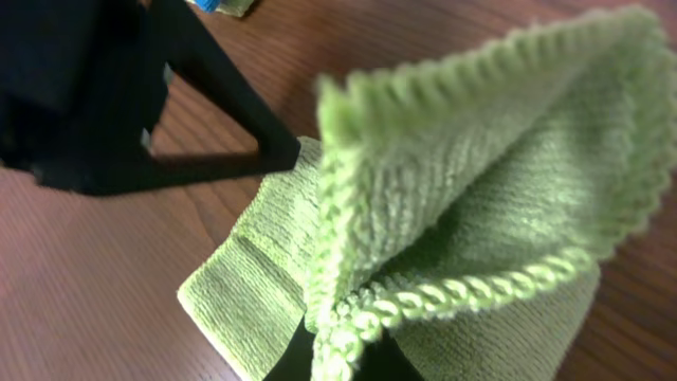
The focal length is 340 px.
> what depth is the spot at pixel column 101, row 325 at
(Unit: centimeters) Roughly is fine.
about 21 cm
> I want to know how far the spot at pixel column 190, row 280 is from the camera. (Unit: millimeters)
about 185 mm
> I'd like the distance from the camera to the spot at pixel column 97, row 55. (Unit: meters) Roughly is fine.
about 0.09 m
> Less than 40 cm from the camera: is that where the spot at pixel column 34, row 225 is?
yes
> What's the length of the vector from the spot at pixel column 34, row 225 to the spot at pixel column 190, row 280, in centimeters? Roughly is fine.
about 17 cm
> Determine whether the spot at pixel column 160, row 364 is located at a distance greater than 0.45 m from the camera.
no
